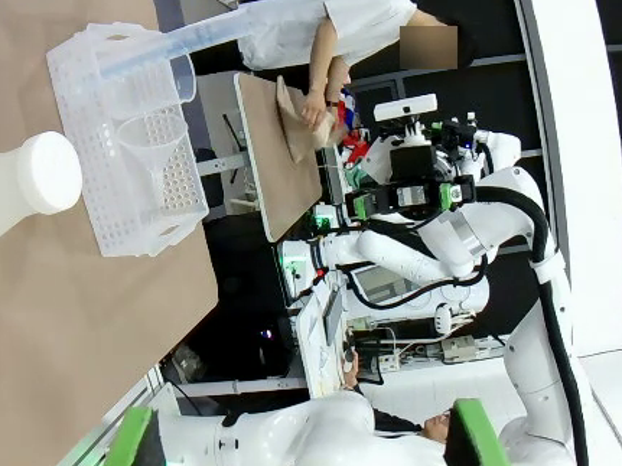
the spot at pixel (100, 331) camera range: 0.58 m
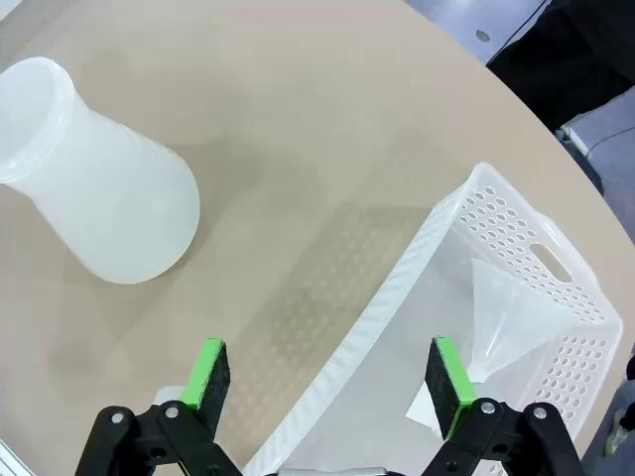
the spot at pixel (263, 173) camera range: 0.27 m
